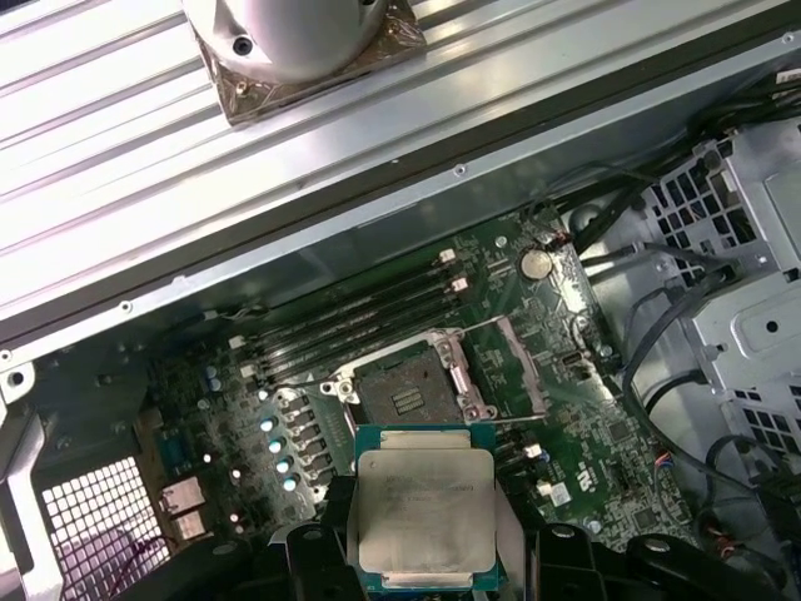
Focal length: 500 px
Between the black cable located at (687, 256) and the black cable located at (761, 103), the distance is 9.8 centimeters.
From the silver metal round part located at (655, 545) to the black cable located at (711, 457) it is 25.1 centimeters.
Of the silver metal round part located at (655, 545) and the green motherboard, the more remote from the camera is the green motherboard.
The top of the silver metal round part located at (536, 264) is 2.2 centimeters above the tabletop.
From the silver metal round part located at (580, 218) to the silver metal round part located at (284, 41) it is 23.4 centimeters.
